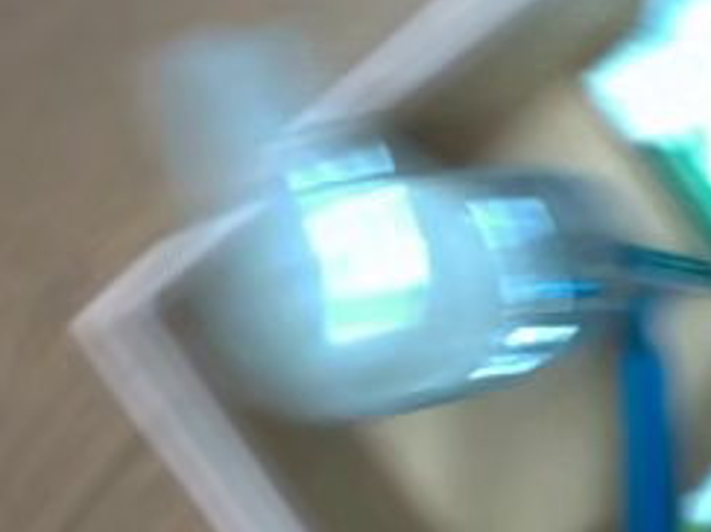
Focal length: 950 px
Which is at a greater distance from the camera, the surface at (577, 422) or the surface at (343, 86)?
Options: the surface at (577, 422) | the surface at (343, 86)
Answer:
the surface at (577, 422)
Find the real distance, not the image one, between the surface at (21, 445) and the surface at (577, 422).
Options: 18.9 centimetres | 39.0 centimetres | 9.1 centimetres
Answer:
18.9 centimetres
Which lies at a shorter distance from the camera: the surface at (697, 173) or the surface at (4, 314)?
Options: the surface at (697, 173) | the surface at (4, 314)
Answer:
the surface at (697, 173)
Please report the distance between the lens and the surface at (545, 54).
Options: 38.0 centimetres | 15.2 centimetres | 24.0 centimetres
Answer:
24.0 centimetres
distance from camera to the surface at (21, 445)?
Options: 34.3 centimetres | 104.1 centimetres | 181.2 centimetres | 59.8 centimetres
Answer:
34.3 centimetres
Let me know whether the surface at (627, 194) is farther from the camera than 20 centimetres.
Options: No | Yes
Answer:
Yes
